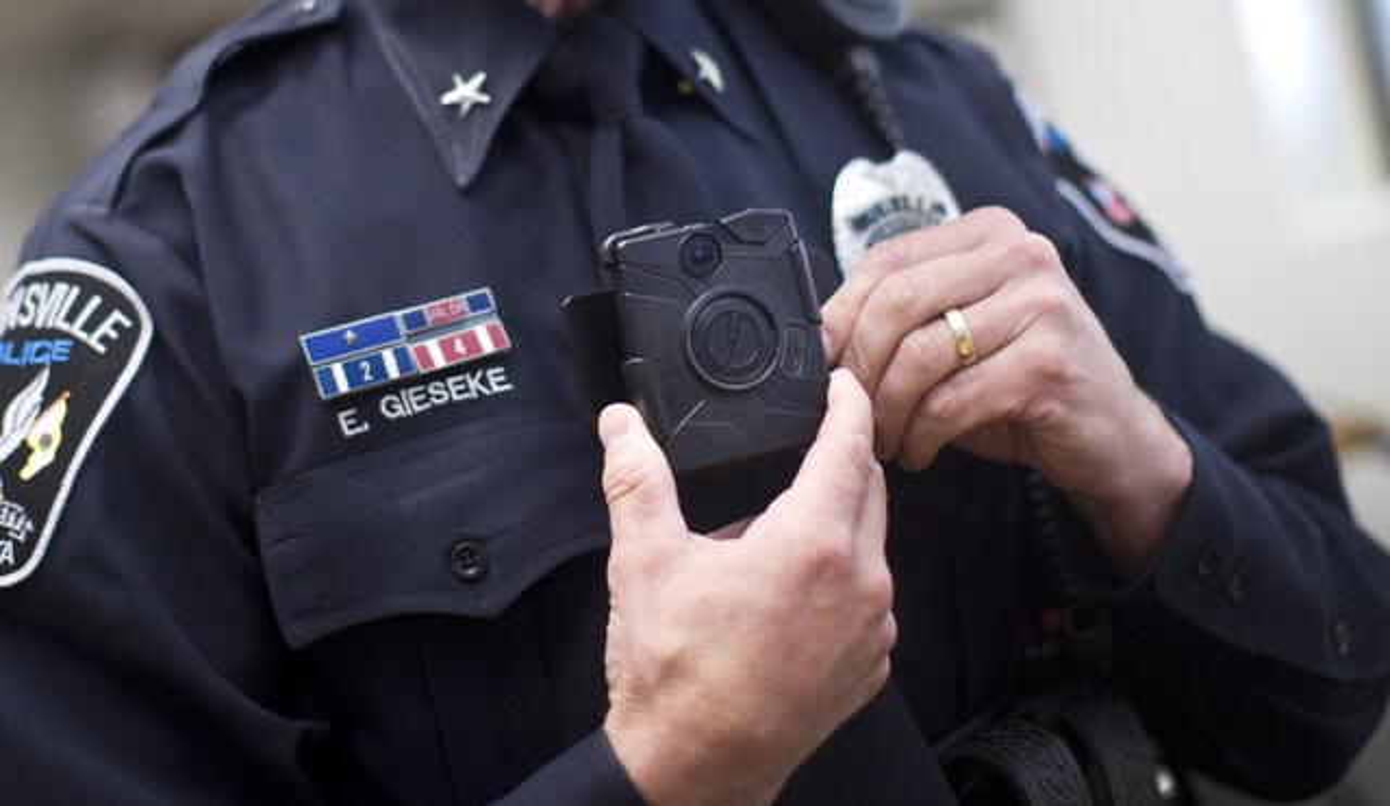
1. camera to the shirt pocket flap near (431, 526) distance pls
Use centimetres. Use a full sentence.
Measured from the camera, the shirt pocket flap near (431, 526) is 71.6 centimetres away.
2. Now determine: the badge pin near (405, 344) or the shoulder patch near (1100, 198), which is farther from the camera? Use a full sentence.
In this photo, of the badge pin near (405, 344) and the shoulder patch near (1100, 198), the more distant one is the shoulder patch.
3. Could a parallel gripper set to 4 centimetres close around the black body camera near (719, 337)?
No.
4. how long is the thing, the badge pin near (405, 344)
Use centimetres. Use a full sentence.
End to end, the badge pin near (405, 344) spans about 7.2 centimetres.
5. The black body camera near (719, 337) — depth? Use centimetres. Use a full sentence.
Relative to the camera, the black body camera near (719, 337) sits at a depth of 66.3 centimetres.
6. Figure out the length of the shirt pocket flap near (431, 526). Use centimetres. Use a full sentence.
Physically, the shirt pocket flap near (431, 526) is about 12.4 centimetres in length.
